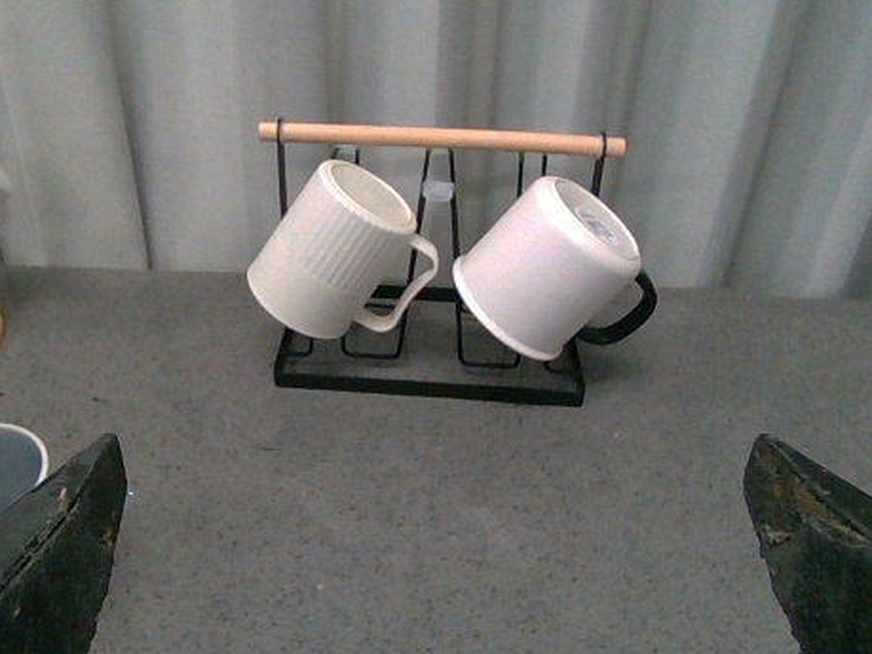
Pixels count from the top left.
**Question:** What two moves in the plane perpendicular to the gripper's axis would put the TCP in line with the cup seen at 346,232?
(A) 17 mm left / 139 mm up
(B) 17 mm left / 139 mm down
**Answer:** B

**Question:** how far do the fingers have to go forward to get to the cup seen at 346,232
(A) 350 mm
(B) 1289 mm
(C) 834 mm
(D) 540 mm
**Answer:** A

